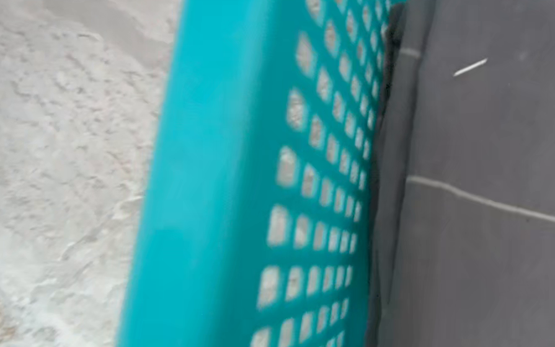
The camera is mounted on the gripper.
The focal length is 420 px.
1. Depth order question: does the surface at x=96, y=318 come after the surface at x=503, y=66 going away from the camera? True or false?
true
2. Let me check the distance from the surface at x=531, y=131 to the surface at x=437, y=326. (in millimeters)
63
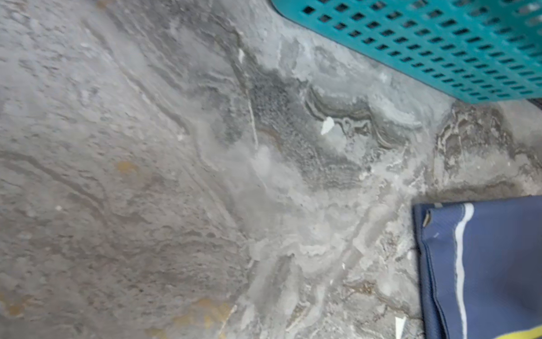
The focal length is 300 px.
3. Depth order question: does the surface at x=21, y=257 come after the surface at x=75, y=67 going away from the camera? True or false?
false
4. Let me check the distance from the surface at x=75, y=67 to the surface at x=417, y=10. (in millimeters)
147
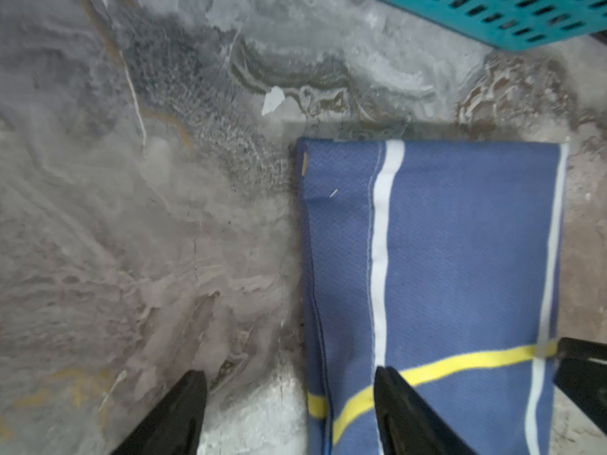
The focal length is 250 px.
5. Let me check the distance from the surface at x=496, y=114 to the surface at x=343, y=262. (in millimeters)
125
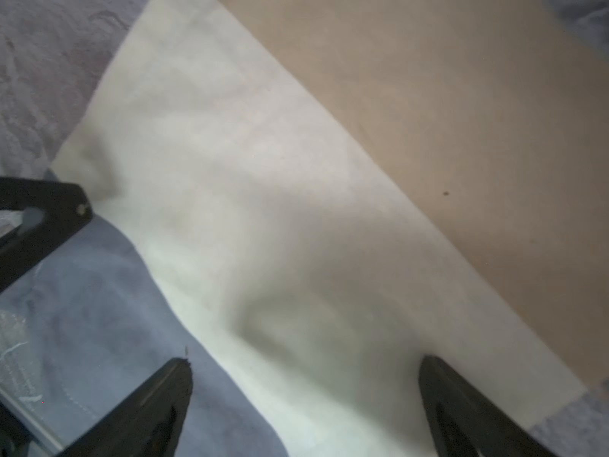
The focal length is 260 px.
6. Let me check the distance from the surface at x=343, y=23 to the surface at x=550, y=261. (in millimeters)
119
